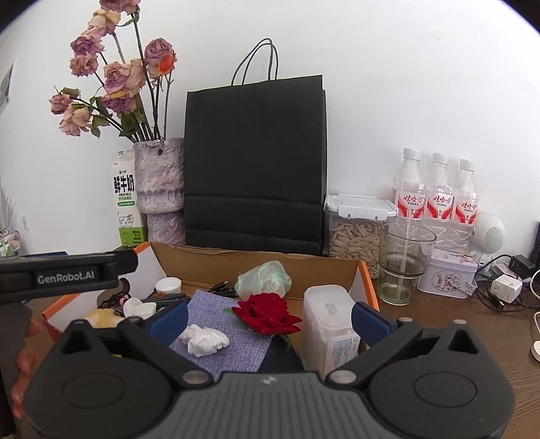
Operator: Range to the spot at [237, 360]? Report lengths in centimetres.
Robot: It's roughly 18.7 centimetres from the lens.
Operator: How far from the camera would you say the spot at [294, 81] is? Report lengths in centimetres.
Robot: The spot at [294, 81] sits about 32.3 centimetres away.
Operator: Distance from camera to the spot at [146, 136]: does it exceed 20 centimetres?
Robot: Yes.
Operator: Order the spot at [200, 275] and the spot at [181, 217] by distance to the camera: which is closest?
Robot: That would be the spot at [200, 275].
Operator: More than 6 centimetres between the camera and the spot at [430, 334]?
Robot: Yes.
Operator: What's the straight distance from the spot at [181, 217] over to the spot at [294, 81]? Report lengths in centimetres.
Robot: roughly 34.5 centimetres
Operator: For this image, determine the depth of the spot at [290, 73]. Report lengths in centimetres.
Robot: Approximately 41.4 centimetres.
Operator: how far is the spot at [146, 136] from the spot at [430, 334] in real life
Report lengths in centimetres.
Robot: It comes to 51.6 centimetres.
